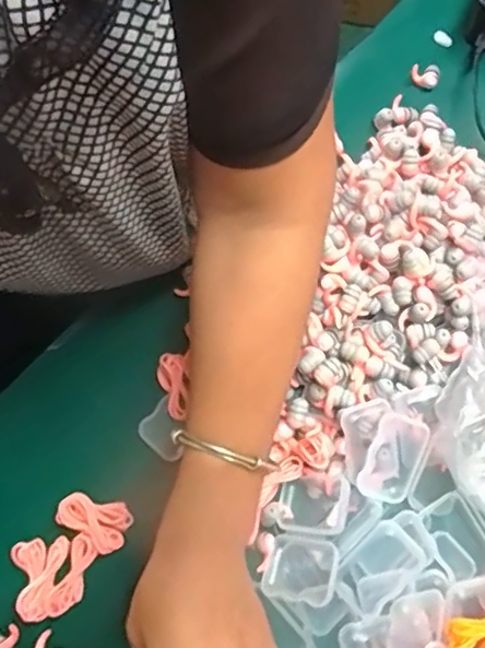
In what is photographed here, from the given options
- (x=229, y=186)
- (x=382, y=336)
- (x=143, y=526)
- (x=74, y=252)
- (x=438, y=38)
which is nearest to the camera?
(x=229, y=186)

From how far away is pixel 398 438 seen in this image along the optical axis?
412 mm

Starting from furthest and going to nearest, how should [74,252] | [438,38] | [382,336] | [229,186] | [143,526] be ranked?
[438,38] → [143,526] → [382,336] → [74,252] → [229,186]

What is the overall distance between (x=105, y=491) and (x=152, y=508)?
1.37 inches

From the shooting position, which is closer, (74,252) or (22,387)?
(74,252)

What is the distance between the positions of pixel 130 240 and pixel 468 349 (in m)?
0.234

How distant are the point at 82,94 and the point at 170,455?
0.265 metres

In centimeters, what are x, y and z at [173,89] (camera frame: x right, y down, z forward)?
(-2.7, -9.3, 23.8)

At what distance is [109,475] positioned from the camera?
44.9 centimetres

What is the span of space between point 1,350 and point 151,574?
0.790 ft

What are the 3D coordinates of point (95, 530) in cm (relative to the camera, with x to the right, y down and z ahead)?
(-9.6, 13.5, 42.7)

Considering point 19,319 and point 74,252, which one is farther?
point 19,319

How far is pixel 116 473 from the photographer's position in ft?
1.473

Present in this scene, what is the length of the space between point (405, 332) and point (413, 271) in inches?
1.69

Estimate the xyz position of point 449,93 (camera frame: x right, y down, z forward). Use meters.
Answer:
(0.168, -0.187, 0.470)

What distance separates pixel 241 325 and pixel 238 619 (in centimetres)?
16.6

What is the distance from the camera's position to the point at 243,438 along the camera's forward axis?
342 mm

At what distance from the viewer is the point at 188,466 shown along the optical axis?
347mm

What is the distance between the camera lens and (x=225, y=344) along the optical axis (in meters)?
0.332

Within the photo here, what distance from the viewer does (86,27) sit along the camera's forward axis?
0.685ft

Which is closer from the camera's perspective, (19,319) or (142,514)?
(142,514)

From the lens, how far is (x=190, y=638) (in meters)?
0.342

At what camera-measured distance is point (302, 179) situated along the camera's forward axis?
0.290m
